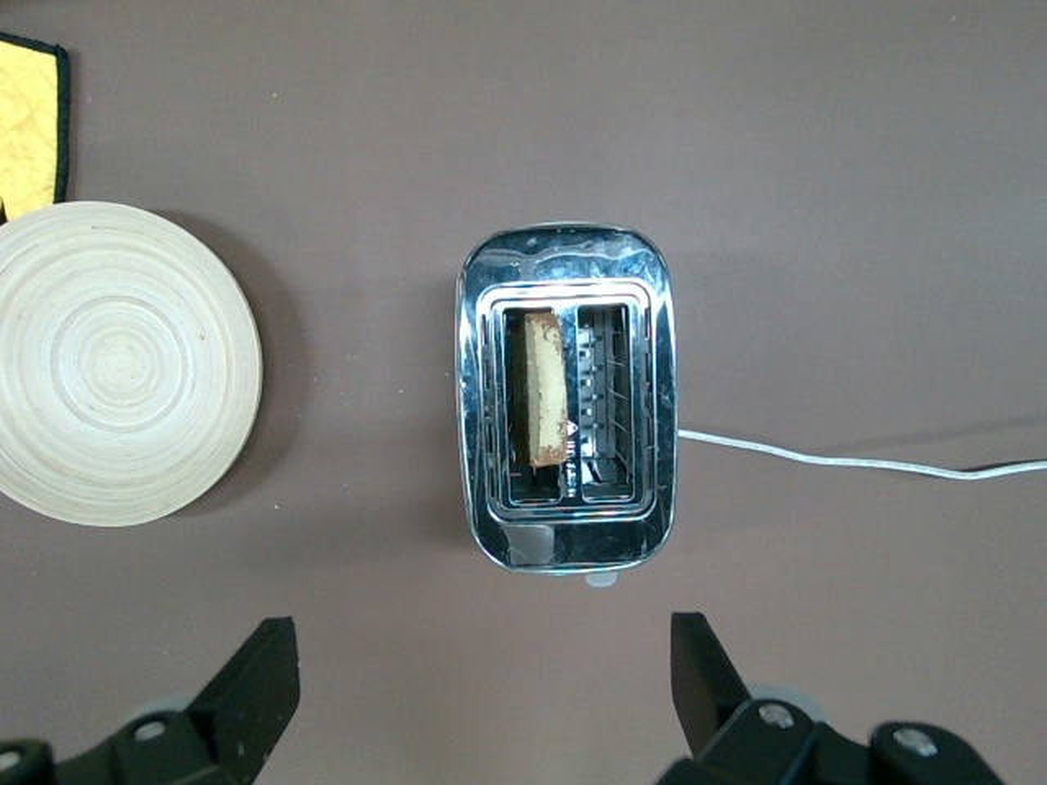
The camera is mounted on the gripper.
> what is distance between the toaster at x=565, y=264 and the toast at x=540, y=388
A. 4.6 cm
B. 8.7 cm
B.
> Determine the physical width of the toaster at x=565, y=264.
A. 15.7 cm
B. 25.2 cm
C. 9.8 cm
A.
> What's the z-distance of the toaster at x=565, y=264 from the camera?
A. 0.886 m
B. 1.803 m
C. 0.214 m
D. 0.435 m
D.
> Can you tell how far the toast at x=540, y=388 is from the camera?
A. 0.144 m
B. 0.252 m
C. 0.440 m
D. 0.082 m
C.
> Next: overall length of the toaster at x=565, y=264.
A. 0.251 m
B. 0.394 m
A.
